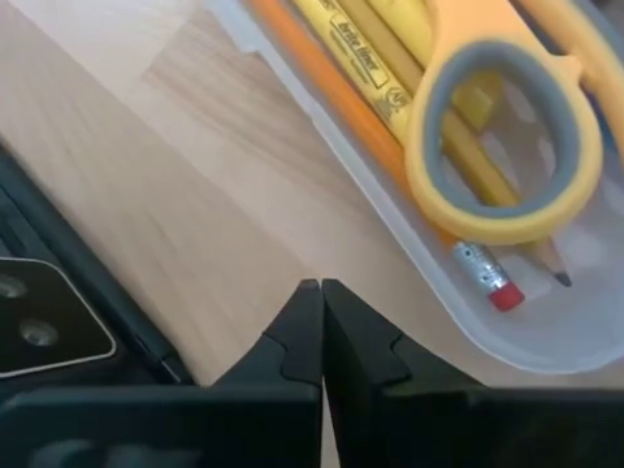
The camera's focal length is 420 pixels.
Query: Distance of pixel (337,144) from the lens?
a. 453 mm b. 63 mm c. 234 mm d. 121 mm
Result: d
Query: Distance of pixel (234,332) from the lens?
a. 1268 mm b. 132 mm c. 596 mm d. 280 mm
Result: b
Query: Distance of pixel (291,216) from the lens?
a. 61 mm b. 611 mm c. 284 mm d. 132 mm
Result: d
Query: Distance of pixel (507,274) from the lens?
a. 226 mm b. 907 mm c. 113 mm d. 453 mm
Result: c
Query: Distance of pixel (618,52) from the lens?
a. 64 mm b. 94 mm
Result: b
